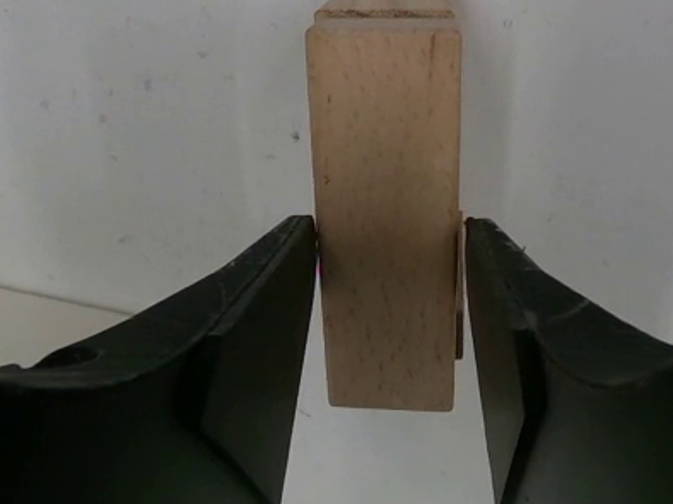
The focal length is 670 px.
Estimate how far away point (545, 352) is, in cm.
7.4
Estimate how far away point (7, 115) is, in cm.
21.6
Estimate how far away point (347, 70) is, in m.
0.128
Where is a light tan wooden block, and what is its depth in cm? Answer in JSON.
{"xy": [381, 64], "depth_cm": 12.7}
